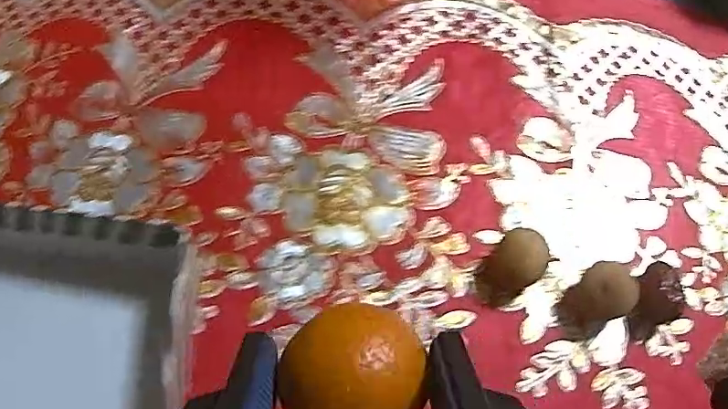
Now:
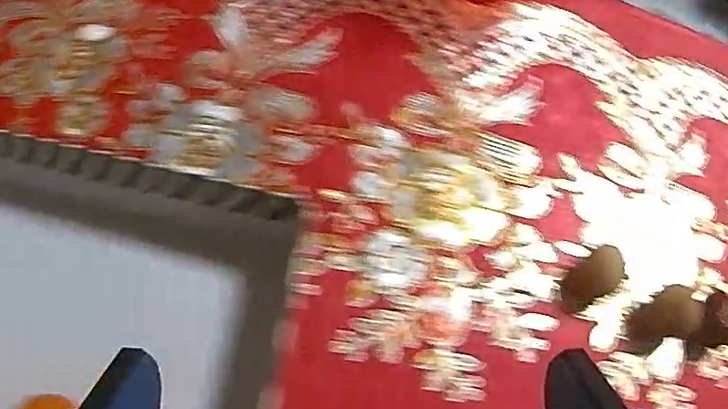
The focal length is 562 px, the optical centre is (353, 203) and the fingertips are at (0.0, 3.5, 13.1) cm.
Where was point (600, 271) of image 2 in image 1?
[520, 256]
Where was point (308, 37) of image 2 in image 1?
[196, 53]
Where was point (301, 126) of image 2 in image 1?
[192, 145]
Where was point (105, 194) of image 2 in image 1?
[8, 240]
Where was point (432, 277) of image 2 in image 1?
[334, 284]
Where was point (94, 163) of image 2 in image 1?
out of view
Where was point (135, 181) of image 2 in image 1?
[28, 224]
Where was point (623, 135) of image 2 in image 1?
[541, 107]
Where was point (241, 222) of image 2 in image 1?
[133, 252]
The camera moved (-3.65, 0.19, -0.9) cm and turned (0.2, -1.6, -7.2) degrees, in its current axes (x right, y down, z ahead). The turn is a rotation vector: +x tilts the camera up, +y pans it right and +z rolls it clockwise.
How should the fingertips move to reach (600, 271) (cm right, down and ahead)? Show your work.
In image 1: (520, 256)
Lens distortion: too large to triangulate
Depth ≈ 21.2 cm
Right of the camera ≈ 10.0 cm
Down from the camera ≈ 2.8 cm
Offset = (right, down, depth) - fingertips = (10.0, 2.8, 21.2) - (0.0, 3.5, 13.1) = (10.0, -0.7, 8.1) cm
Between the fingers? no
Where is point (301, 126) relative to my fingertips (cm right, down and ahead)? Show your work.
In image 1: (192, 145)
Lens distortion: small
Corrected for the turn = (192, 145) rotated by (-0.2, 1.6, 7.2) degrees = (217, 129)
Shift in x = 217 - 301 = -84 px
Pixels from centre = 217 - 353 = -136 px
Depth = (focal length × move right - pixels from centre × move ahead) / shift = (562 × (-3.65) - (-136) × (-0.9)) / (-84) = (-2051.3 - 122.4) / (-84) = -2173.7 / (-84) = 25.9 cm
Right of the camera = (x - centre x) × depth / focal length = (301 - 353) × 25.9 / 562 = -2.4 cm
Down from the camera = (y - centre y) × depth / focal length = (126 - 203) × 25.9 / 562 = -3.5 cm
Offset = (right, down, depth) - fingertips = (-2.4, -3.5, 25.9) - (0.0, 3.5, 13.1) = (-2.4, -7.0, 12.8) cm
Between the fingers? no
